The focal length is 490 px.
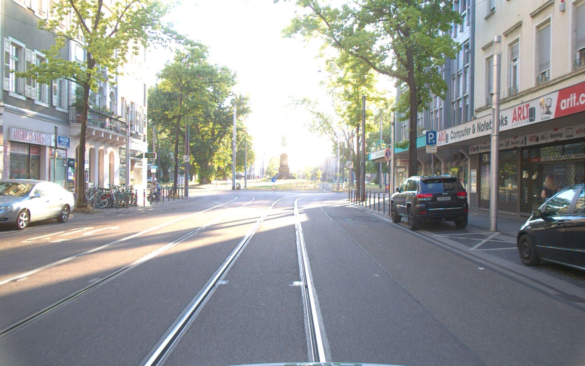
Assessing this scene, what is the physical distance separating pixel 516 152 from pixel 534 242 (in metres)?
12.7

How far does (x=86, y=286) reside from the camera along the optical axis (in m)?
7.15

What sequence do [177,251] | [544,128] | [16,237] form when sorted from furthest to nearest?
[544,128] → [16,237] → [177,251]

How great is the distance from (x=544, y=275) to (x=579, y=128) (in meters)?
9.66

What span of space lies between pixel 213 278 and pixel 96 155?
95.0 ft

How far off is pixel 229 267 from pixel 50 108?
22761 mm

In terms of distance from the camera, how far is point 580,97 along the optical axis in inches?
526

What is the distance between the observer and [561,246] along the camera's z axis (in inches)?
340

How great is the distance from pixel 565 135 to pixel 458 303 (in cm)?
1331

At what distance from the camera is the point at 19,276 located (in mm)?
7884

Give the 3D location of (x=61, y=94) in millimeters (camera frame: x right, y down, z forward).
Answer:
(-14046, -4867, 29324)

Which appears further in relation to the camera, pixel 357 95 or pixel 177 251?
pixel 357 95

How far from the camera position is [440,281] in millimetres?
7866

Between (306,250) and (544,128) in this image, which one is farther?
(544,128)

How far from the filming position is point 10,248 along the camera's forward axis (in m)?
11.1

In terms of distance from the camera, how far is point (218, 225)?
55.1 ft

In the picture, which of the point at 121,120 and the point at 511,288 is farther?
the point at 121,120

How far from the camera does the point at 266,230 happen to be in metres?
15.4

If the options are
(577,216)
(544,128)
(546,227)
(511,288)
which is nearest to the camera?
(511,288)

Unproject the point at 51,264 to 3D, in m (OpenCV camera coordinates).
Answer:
(-4.46, 1.46, 8.91)

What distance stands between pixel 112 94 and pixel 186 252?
3018 centimetres

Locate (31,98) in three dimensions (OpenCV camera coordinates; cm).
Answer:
(-1363, -400, 2525)

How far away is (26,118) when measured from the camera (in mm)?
24863
